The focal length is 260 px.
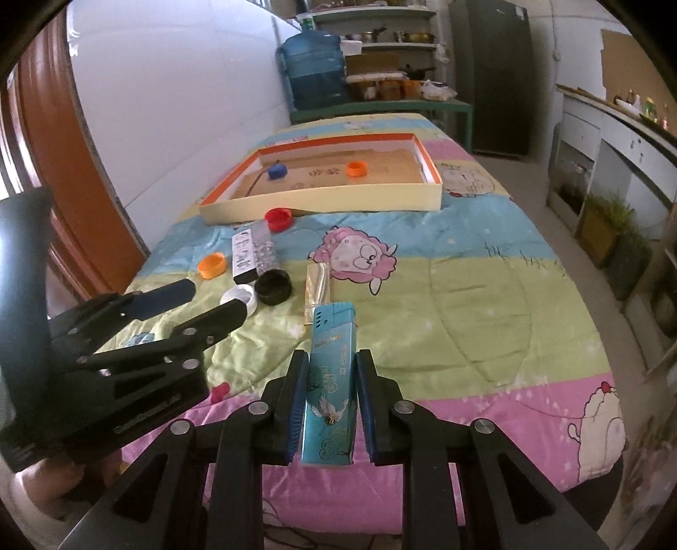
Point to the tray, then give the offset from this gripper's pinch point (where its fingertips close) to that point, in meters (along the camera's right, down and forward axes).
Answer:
(321, 198), offset (-0.014, -0.134, 0.140)

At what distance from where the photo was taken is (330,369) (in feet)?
0.378

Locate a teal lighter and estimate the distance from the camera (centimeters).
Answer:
(331,380), 11.2 centimeters

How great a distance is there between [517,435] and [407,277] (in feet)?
0.471

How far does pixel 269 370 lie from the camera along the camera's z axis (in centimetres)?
16.4

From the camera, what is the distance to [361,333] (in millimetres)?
174

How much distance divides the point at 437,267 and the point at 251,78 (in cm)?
81.3

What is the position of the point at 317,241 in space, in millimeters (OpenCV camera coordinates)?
(-16, -47, 252)

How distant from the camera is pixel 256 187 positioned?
0.362 m

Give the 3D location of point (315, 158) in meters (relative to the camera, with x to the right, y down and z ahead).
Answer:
(-0.032, -0.231, 0.420)

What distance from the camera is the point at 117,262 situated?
0.260 meters

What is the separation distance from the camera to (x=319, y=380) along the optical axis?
11.3 cm

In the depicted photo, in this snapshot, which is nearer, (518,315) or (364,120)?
(518,315)

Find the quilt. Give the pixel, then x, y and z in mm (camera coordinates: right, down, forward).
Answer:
(465, 296), at (100, 5, 180)

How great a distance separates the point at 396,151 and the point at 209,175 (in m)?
0.368

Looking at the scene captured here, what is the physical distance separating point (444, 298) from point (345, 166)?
270mm

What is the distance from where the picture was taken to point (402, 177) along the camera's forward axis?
1.054 ft

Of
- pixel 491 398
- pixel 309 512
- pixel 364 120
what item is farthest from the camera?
pixel 364 120

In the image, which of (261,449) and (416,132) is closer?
(261,449)

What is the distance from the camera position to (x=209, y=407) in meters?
0.150
